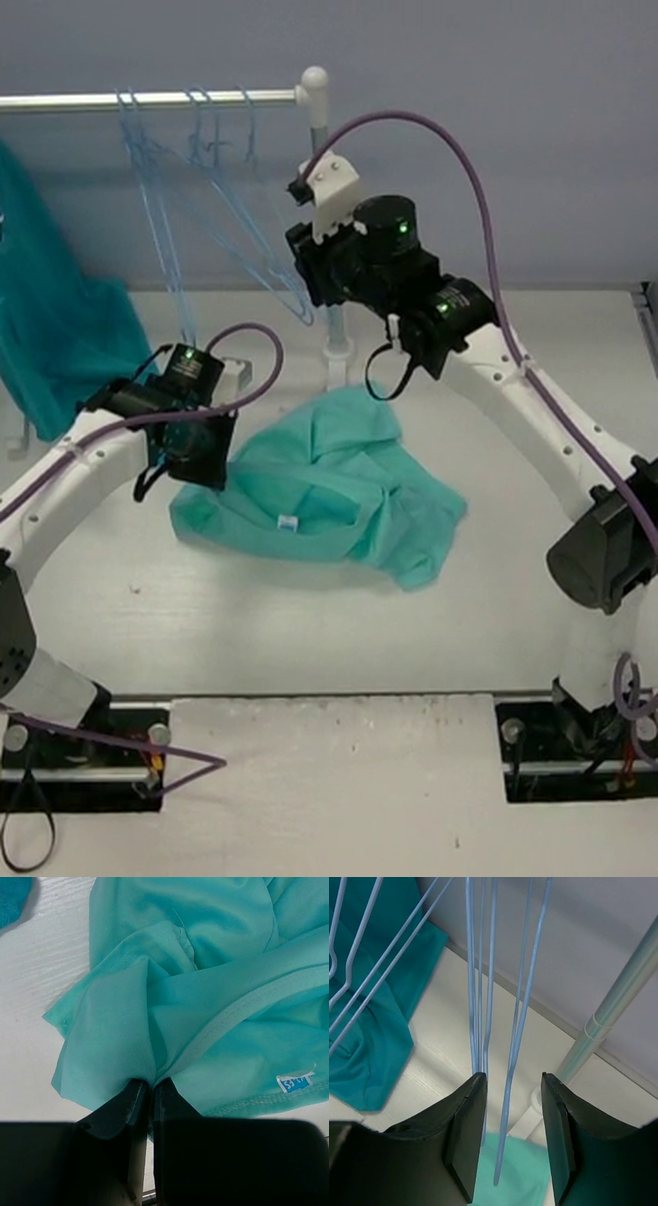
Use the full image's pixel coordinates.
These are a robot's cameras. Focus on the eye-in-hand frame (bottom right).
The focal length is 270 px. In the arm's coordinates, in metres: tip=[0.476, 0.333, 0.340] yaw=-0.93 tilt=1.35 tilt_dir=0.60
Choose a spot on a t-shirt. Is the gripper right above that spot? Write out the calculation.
T-shirt: pixel (515, 1172)
Spot straight below the gripper: (480, 1147)
Gap right in the picture ≈ 0.053 m
Gap up in the picture ≈ -0.037 m
Picture right, in the arm's axes = (cos(yaw), sin(yaw)) = (cos(-0.93), sin(-0.93)) = (0.598, -0.802)
Picture up, in the arm's axes = (-sin(yaw), cos(yaw)) = (0.802, 0.598)
Move = gap right × picture right + gap up × picture up = 0.053 × (0.598, -0.802) + (-0.037) × (0.802, 0.598) = (0.002, -0.065) m
Target = tip + move = (0.476, 0.333) + (0.002, -0.065) = (0.478, 0.268) m
Length of the move = √(0.002² + (-0.065)²) = 0.065 m
Lined up (within 0.02 m)? 0.065 ≥ 0.02, so no
